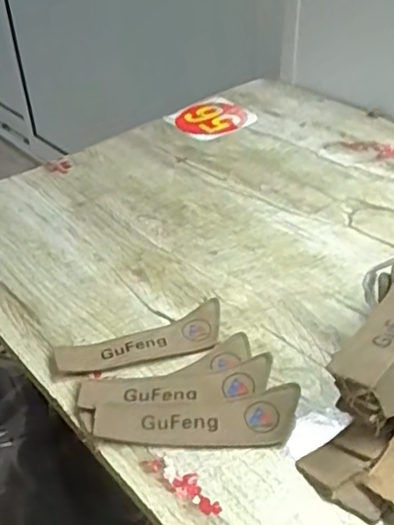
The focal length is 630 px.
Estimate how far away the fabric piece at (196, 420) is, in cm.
47.5
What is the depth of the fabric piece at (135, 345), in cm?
54.9
